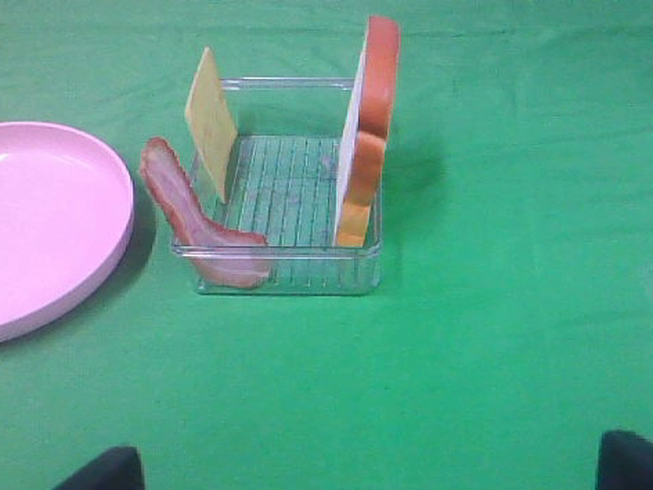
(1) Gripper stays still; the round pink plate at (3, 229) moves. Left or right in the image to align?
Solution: right
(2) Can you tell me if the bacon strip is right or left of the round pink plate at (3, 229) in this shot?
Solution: right
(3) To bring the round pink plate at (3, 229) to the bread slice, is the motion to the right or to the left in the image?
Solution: right
